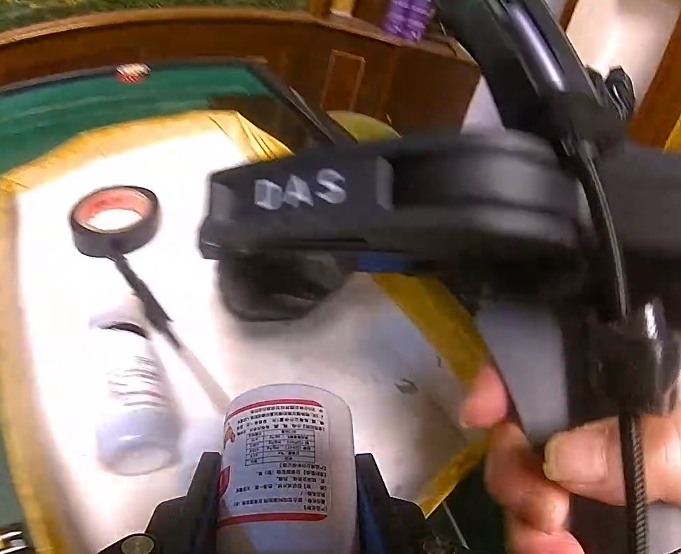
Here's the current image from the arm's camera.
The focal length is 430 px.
> Which one is deeper in the image, the spot at (121, 78) or the spot at (625, 549)?
A) the spot at (121, 78)
B) the spot at (625, 549)
A
> I'd like the distance from the camera to the spot at (61, 109).
A) 210 cm
B) 38 cm
C) 67 cm
D) 119 cm
B
> Camera distance of the spot at (31, 346)?
A) 30 cm
B) 18 cm
C) 90 cm
D) 52 cm
B
> Estimate the camera's range to the spot at (342, 343).
A) 13 cm
B) 21 cm
C) 33 cm
D) 8 cm
B
> Report the depth value at the spot at (583, 251).
A) 7 cm
B) 30 cm
C) 15 cm
A
> Give me the depth of the spot at (546, 236).
A) 5 cm
B) 7 cm
C) 10 cm
B
> Roughly how far is the spot at (583, 251) from the spot at (342, 343) in the actual scene?
A) 15 cm
B) 38 cm
C) 24 cm
A
> Say how far the spot at (121, 78) is from the spot at (546, 236).
A) 202 cm
B) 105 cm
C) 55 cm
C
